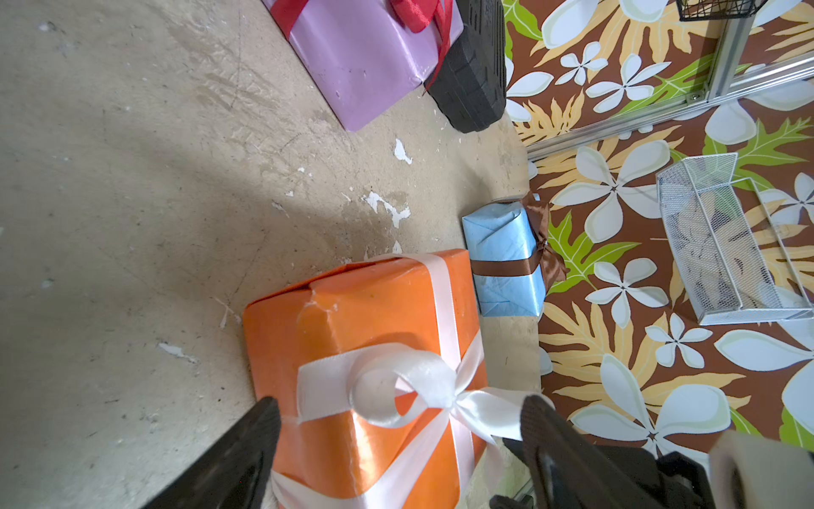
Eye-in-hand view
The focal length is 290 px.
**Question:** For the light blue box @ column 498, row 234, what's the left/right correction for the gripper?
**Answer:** Looks like 4.6 in to the right.

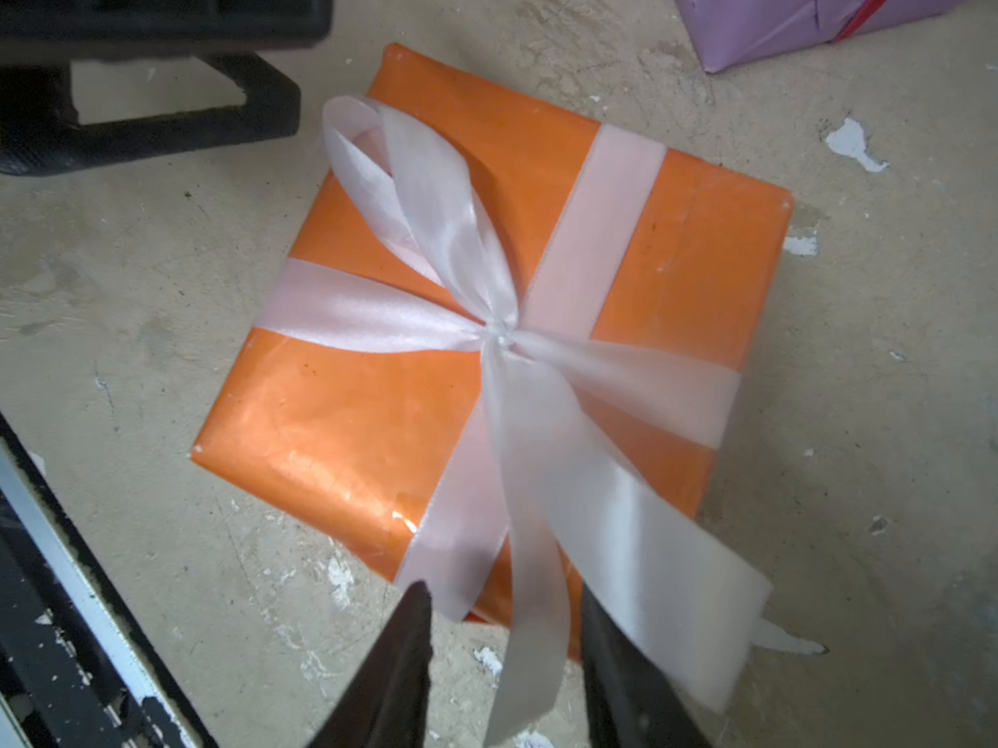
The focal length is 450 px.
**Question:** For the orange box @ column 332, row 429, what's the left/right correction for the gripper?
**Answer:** Looks like 1.8 in to the left.

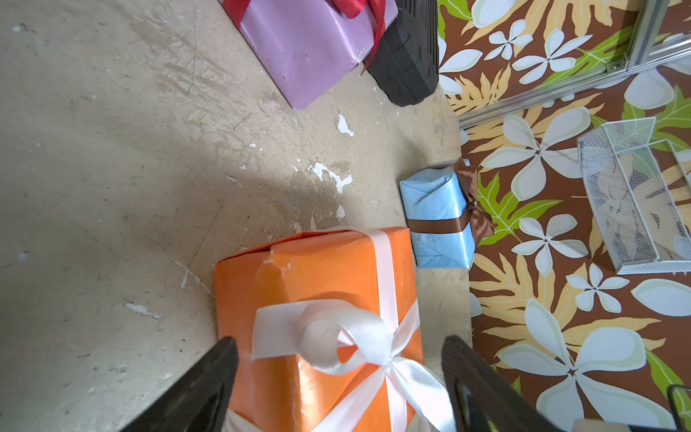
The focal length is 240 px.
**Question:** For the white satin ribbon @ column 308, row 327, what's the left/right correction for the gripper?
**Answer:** Looks like 0.6 in to the left.

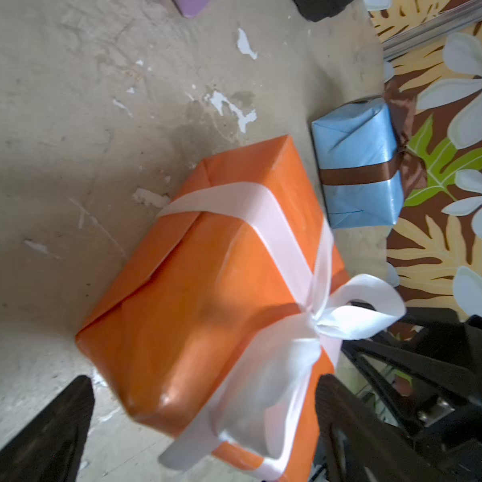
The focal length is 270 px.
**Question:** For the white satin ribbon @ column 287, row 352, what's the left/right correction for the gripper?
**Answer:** Looks like 1.2 in to the right.

